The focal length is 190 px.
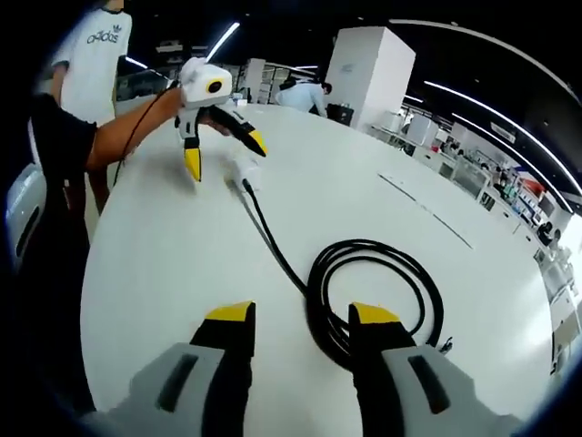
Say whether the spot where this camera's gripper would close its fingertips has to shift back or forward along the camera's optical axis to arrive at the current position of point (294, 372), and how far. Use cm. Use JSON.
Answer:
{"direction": "back", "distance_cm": 2.7}

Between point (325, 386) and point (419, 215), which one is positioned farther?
point (419, 215)

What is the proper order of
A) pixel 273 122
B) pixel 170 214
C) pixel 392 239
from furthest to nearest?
pixel 273 122 → pixel 392 239 → pixel 170 214

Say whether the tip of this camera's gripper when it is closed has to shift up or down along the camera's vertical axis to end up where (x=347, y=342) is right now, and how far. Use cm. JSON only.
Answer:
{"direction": "down", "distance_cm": 3.5}

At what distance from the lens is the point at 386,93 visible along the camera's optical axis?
7.870ft

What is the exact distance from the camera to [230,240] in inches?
7.41

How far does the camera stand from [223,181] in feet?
0.924

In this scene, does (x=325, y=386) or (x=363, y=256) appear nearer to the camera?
(x=325, y=386)

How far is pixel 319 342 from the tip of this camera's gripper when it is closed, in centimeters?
3.5

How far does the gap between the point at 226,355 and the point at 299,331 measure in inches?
3.07

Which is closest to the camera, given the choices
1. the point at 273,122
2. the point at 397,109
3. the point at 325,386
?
the point at 325,386

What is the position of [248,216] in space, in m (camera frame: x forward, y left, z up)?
(0.226, 0.063, 0.007)

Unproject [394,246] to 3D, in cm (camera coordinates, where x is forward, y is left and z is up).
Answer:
(23.5, -12.4, -3.2)

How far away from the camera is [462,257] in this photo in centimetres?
24.6

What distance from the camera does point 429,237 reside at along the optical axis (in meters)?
0.273

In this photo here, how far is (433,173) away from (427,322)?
0.844 m

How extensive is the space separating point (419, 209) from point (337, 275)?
0.287 meters

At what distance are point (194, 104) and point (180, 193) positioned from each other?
0.445 ft

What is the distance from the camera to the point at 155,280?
128 millimetres

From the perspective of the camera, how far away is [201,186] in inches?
10.17

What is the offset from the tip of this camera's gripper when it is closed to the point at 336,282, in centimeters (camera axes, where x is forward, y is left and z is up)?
(4.5, -2.2, -0.2)

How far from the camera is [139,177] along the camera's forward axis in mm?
247

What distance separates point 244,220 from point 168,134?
0.526m

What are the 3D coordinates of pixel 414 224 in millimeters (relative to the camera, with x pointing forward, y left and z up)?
(295, -197, -4)

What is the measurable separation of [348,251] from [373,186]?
9.38 inches

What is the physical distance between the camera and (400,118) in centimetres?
213.3

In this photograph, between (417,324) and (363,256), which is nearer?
(417,324)
